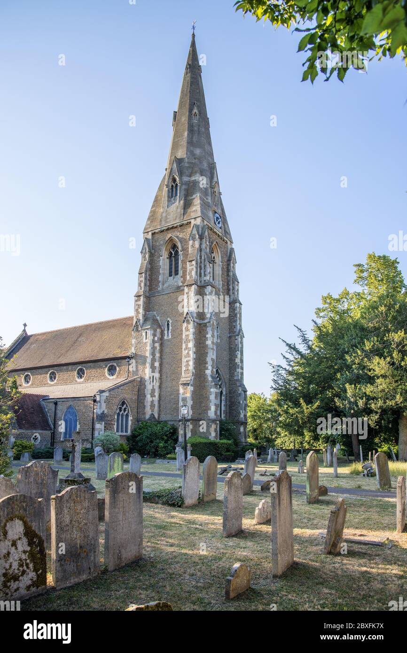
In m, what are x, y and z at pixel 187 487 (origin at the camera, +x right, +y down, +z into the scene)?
(-0.39, 3.91, 10.12)

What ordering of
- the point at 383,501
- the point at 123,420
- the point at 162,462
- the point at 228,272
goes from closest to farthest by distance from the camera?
the point at 383,501, the point at 162,462, the point at 123,420, the point at 228,272

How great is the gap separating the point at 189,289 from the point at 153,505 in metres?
19.6

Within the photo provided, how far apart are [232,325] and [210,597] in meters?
27.8

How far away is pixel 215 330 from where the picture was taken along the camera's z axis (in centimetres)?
2864

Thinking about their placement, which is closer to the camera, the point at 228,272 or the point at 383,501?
the point at 383,501

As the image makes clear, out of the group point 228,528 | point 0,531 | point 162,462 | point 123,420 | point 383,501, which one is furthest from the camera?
point 123,420

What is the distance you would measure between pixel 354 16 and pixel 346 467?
2064cm

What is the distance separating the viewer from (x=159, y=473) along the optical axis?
17219 mm

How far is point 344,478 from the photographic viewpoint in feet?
51.9

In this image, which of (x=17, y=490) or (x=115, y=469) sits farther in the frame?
(x=115, y=469)

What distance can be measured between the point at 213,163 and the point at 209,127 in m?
4.27

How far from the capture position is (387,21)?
236 cm

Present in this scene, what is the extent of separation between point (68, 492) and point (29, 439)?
84.2 feet

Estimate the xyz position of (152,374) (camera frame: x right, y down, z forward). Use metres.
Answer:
(-3.52, 3.32, 28.84)

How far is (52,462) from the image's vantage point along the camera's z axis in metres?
22.0

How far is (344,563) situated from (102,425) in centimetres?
2189

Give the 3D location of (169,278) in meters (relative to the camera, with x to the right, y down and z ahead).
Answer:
(-2.52, -3.61, 31.31)

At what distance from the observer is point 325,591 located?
474 cm

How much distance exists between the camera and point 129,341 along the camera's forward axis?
31.5 m

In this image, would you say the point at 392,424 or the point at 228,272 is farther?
the point at 228,272

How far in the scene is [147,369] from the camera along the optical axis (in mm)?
28672

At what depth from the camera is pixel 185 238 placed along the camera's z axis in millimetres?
30875
